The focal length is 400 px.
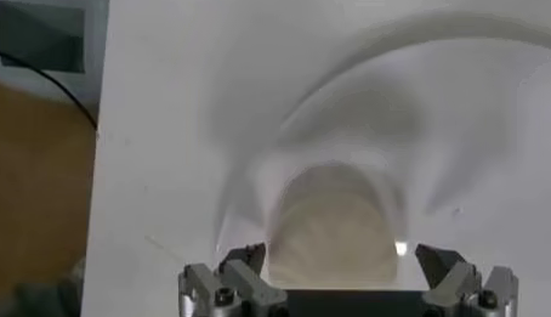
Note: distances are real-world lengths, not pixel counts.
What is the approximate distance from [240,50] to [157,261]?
147mm

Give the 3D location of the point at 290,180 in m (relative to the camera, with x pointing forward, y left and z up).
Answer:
(0.241, -0.010, -0.013)

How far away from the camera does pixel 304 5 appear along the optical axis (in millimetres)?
256

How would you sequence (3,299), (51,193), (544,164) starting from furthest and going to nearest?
1. (51,193)
2. (3,299)
3. (544,164)

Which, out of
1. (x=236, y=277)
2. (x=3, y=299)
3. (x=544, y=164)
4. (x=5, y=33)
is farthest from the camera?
(x=3, y=299)

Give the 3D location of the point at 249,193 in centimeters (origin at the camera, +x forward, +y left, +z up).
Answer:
(23.6, 1.4, -2.1)

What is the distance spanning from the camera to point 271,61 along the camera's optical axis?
0.849ft

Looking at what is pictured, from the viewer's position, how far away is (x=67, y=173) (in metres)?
1.063

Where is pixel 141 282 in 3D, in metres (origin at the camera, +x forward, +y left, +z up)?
(0.270, 0.086, -0.080)

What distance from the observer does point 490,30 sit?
243mm

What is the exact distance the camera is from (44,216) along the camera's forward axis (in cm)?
107.5

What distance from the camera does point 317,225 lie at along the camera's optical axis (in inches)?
8.32

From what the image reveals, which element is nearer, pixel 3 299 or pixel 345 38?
pixel 345 38

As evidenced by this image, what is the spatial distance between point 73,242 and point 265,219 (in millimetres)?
980

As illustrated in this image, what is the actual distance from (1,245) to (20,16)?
0.596 meters

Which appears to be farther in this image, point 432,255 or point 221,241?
point 221,241

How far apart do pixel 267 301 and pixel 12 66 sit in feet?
2.915

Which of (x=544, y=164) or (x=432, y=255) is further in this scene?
(x=544, y=164)

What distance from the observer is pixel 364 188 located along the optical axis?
0.246m

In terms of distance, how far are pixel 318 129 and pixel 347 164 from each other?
30 mm

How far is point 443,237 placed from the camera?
24.4cm

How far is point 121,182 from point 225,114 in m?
0.080

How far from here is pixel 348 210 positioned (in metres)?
0.222
